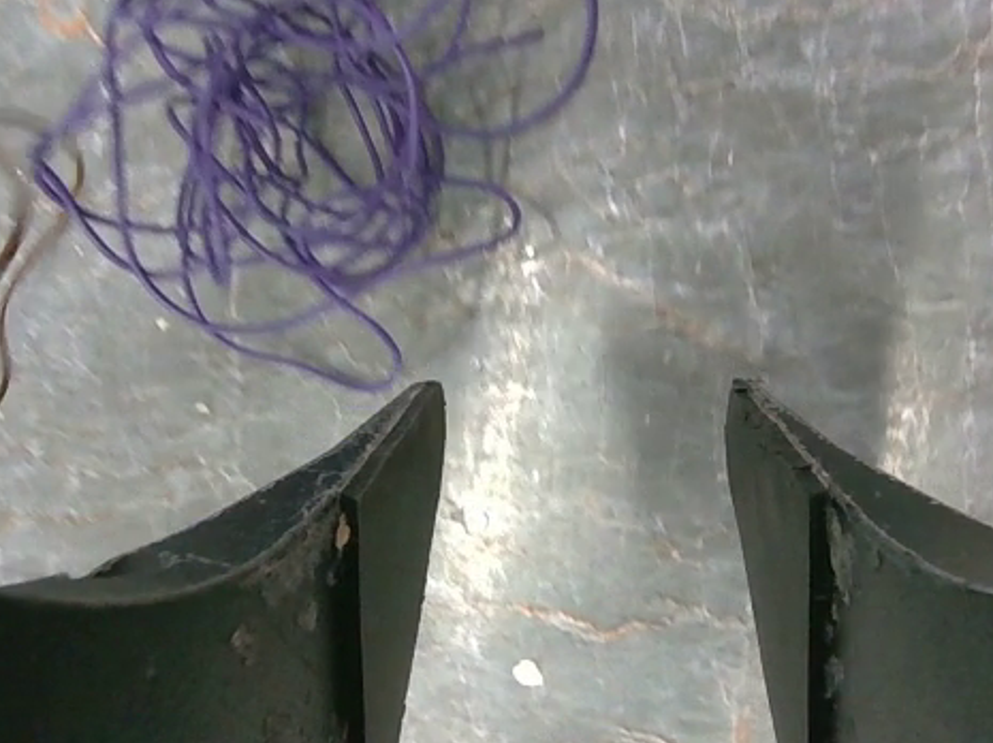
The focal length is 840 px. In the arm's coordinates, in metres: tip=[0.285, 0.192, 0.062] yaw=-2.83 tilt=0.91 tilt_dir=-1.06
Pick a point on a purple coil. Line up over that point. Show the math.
Purple coil: pixel (197, 13)
Going straight down, the gripper lands at: (635, 381)
Error right in the image ≈ -0.116 m
Error up in the image ≈ 0.096 m
Image right, in the arm's axes = (cos(yaw), sin(yaw)) = (cos(-2.83), sin(-2.83)) = (-0.952, -0.307)
Image up, in the arm's axes = (-sin(yaw), cos(yaw)) = (0.307, -0.952)
Move = error right × image right + error up × image up = -0.116 × (-0.952, -0.307) + 0.096 × (0.307, -0.952) = (0.140, -0.056) m
Target = tip + move = (0.285, 0.192) + (0.140, -0.056) = (0.425, 0.136) m
Distance to move = √(0.140² + (-0.056)²) = 0.151 m
Already lined up (within 0.02 m)? 0.151 ≥ 0.02, so no
